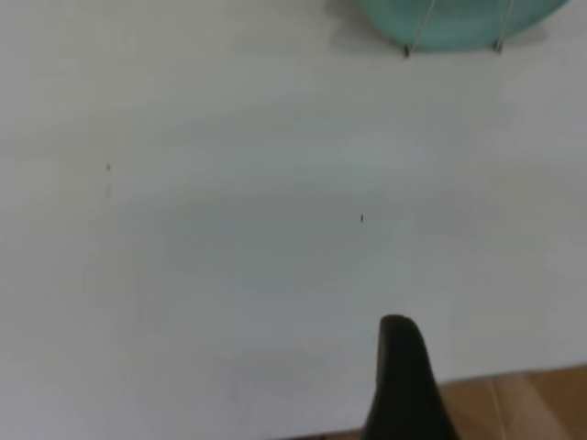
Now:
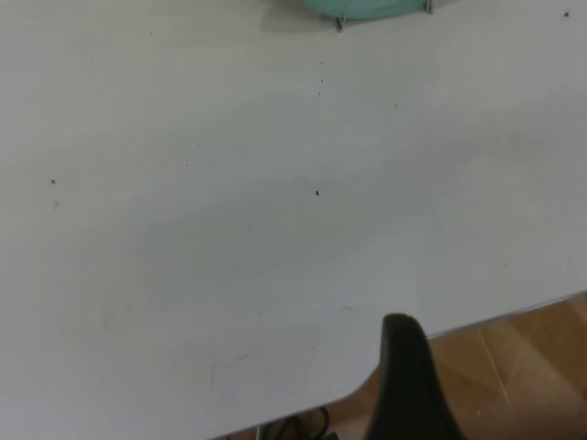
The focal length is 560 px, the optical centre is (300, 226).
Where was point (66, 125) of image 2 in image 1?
[127, 112]
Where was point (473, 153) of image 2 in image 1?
[523, 200]
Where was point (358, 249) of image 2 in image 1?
[394, 279]
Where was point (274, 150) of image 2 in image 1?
[325, 167]
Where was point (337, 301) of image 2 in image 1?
[366, 327]
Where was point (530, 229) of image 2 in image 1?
[570, 286]
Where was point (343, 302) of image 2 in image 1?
[372, 328]
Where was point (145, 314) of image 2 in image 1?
[177, 310]
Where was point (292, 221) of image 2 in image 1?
[332, 240]
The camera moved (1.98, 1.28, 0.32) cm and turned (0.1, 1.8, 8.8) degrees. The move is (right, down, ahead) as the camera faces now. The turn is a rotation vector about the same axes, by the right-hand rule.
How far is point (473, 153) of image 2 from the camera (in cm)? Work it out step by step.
Match in image 1: (523, 200)
Lens distortion: small
Corrected for the turn = (523, 200) rotated by (-0.1, -1.8, -8.8) degrees = (496, 169)
Parallax in x = 496 − 473 = 23 px
Pixels from centre = 496 − 300 = 196 px
Depth = (focal length × move right − pixels from centre × move ahead) ÷ parallax = (560 × 1.98 − 196 × 0.32) ÷ 23 = (1108.8 − 62.72) ÷ 23 = 1046.08 ÷ 23 = 45.5 cm
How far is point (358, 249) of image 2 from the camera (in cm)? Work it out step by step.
Match in image 1: (394, 279)
Lens distortion: small
Corrected for the turn = (394, 279) rotated by (-0.1, -1.8, -8.8) degrees = (383, 266)
Parallax in x = 383 − 358 = 25 px
Pixels from centre = 383 − 300 = 83 px
Depth = (focal length × move right − pixels from centre × move ahead) ÷ parallax = (560 × 1.98 − 83 × 0.32) ÷ 25 = (1108.8 − 26.56) ÷ 25 = 1082.24 ÷ 25 = 43.3 cm
